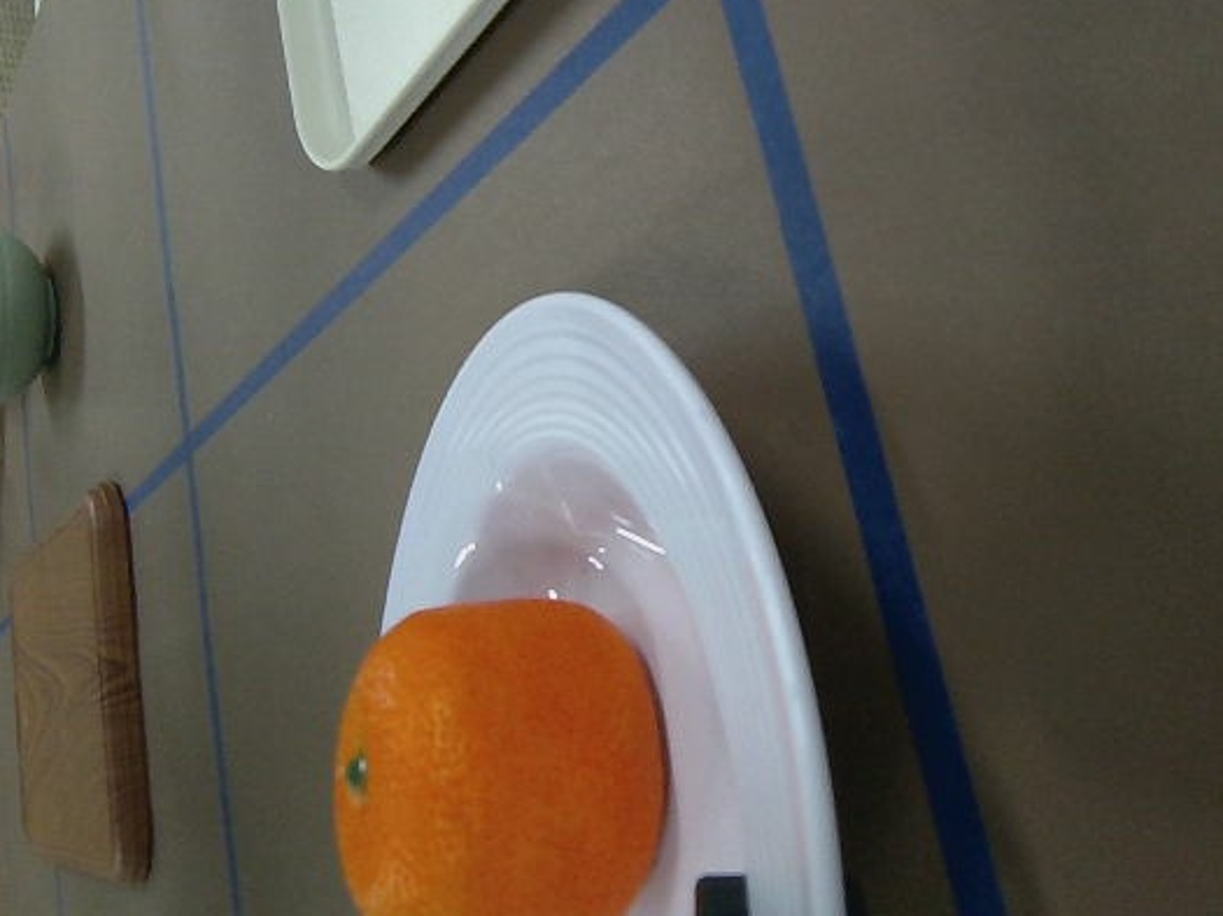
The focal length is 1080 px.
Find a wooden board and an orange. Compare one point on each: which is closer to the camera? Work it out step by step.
Wooden board: at (82, 740), depth ~ 63.1 cm
Orange: at (502, 774), depth ~ 18.2 cm
Compare the depths: 18.2 < 63.1
Answer: orange
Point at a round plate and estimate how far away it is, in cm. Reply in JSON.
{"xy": [578, 474], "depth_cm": 21.0}
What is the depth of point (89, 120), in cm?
66.2
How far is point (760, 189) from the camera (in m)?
0.218
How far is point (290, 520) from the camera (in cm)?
41.7
